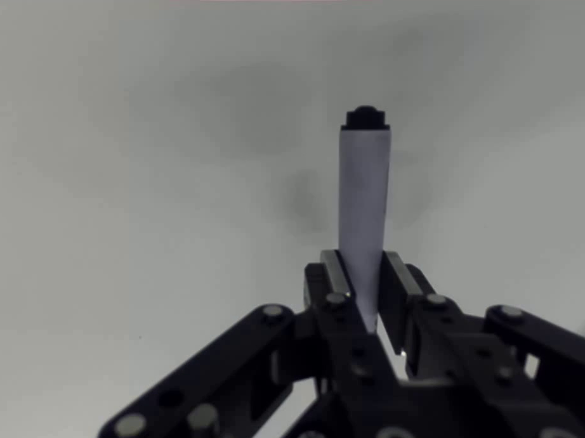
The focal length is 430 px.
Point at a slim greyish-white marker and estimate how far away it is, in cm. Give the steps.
Position in the image: (364, 132)
Endpoints: (339, 219), (384, 219)
Span in the image = 384 - 339 = 45 px
Physical span ≈ 1.6 cm
Distance = focal length × physical span / span in the image = 430 × 1.6 / 45 = 15.3 cm
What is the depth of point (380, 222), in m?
0.153
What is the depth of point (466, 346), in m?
0.100
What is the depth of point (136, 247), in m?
0.192
